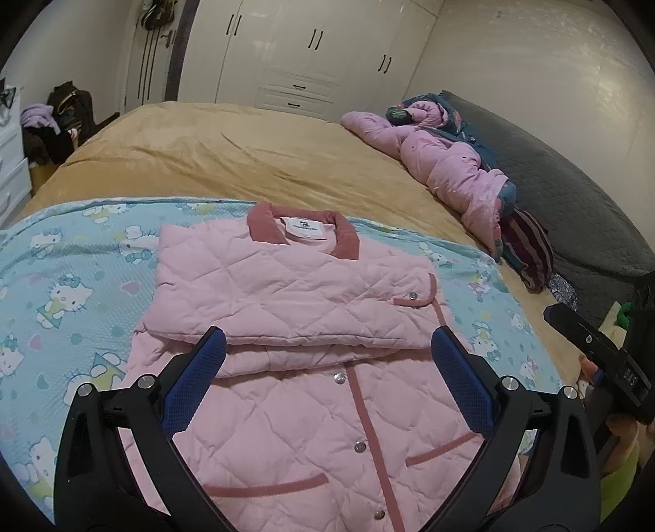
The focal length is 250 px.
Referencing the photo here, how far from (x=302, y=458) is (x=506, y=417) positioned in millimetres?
242

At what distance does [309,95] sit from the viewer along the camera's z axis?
7.040 ft

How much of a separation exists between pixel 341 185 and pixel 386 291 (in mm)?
499

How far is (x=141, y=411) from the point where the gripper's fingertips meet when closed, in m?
0.098

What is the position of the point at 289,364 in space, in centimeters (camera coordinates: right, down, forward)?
(-4.5, 12.2, 27.9)

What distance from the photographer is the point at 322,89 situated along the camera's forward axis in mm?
2134

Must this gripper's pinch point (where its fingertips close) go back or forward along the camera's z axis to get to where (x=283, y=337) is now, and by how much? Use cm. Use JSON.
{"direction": "forward", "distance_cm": 14.3}

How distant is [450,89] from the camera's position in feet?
5.845

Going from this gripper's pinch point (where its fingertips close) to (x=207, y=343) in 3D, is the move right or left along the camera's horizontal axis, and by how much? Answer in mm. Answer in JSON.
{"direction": "left", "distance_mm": 51}

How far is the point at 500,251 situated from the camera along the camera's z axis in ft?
2.567

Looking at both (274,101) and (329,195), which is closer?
(329,195)

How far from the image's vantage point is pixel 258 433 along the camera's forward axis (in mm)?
216

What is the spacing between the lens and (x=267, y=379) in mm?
273

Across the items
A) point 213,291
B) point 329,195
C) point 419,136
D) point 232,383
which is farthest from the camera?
point 419,136

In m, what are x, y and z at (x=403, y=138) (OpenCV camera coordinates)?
(0.426, -0.684, 1.241)

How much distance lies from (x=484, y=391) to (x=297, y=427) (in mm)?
239

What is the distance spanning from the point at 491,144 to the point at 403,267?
4.984 ft

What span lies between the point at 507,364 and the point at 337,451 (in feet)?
1.474

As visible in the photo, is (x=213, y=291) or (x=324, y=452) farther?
(x=213, y=291)

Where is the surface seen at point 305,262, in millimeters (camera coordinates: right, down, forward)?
(-33, 2, 374)

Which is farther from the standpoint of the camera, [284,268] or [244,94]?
[244,94]

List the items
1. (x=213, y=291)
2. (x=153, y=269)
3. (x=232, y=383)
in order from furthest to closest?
(x=153, y=269), (x=213, y=291), (x=232, y=383)

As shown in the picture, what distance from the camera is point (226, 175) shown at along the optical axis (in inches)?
24.03

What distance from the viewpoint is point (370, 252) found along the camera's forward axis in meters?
0.523

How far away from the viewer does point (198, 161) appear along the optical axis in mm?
627

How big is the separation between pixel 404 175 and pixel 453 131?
0.532 meters

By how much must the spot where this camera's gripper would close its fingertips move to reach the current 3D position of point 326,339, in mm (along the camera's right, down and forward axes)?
(-1, 57, 158)
